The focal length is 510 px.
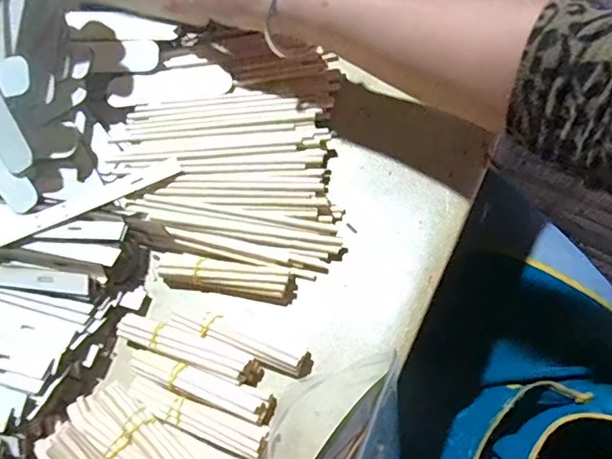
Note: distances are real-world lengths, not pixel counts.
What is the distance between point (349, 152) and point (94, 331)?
9.37 inches

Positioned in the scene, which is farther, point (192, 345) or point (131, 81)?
point (131, 81)

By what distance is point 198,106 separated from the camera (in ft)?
1.420

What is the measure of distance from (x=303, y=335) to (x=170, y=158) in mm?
170

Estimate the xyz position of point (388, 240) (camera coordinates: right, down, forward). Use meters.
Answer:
(0.064, 0.009, 0.395)

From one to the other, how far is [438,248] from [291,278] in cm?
11.5

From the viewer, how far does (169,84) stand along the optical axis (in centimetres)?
43.9

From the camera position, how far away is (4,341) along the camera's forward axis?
368 mm

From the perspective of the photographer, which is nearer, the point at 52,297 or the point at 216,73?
the point at 52,297

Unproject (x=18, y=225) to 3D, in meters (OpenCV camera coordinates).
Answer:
(-0.210, -0.003, 0.390)

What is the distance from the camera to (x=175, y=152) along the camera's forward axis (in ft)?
1.367

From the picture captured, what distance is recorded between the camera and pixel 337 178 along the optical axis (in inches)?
16.55

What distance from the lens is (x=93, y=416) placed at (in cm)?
34.8

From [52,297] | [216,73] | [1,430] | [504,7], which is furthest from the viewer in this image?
[216,73]

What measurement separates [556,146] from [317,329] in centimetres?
20.5

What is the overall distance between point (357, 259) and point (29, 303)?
242 millimetres

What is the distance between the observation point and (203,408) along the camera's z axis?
0.356 metres

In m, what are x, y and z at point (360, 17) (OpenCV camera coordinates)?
(0.035, -0.137, 0.331)

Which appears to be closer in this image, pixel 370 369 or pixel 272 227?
pixel 370 369

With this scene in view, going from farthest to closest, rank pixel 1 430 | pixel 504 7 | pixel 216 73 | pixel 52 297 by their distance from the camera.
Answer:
pixel 216 73 → pixel 52 297 → pixel 1 430 → pixel 504 7

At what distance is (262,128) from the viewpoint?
16.50 inches

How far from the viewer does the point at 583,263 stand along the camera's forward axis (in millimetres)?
587

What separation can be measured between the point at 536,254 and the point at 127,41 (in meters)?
0.476
